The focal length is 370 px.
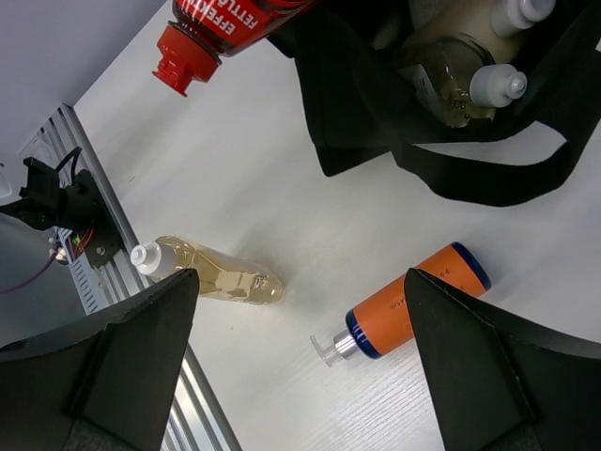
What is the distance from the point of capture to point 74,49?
0.718 meters

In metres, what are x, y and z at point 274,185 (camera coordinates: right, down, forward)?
(-0.040, -0.060, 0.504)

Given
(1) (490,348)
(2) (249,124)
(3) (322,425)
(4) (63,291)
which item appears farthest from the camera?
(4) (63,291)

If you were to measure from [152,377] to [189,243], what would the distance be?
0.823 feet

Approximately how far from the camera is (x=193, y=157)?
580 mm

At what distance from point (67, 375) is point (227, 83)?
592 mm

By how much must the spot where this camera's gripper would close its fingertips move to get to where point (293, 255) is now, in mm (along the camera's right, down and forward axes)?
(-12, 13, 316)

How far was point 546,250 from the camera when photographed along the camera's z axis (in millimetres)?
355

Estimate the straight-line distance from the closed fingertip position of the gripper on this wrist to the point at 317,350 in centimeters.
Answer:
25.9

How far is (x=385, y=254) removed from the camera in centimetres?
41.9

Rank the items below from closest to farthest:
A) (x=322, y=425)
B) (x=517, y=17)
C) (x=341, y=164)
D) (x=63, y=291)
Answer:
(x=517, y=17) → (x=322, y=425) → (x=341, y=164) → (x=63, y=291)

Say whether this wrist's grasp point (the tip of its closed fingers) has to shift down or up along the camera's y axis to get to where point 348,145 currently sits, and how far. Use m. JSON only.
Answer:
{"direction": "up", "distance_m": 0.119}

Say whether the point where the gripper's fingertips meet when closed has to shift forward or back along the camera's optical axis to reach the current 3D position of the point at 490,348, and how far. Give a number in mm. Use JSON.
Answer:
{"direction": "back", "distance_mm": 68}

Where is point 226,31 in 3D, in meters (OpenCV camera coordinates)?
(-0.039, -0.099, 0.182)

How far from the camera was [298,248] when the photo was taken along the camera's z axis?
18.32 inches

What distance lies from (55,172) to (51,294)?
0.228 meters

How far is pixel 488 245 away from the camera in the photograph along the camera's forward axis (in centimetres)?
37.8

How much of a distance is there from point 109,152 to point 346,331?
1.822 feet

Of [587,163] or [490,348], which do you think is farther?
[587,163]

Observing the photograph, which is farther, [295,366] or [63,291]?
[63,291]

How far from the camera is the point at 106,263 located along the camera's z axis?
0.596 meters

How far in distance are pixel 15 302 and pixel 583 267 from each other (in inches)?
34.10

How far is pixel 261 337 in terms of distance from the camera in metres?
0.455

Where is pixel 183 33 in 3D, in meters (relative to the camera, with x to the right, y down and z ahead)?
(-0.060, -0.098, 0.182)

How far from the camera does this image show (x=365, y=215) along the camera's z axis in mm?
440

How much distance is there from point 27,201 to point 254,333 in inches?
14.50

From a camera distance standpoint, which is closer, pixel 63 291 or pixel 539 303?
pixel 539 303
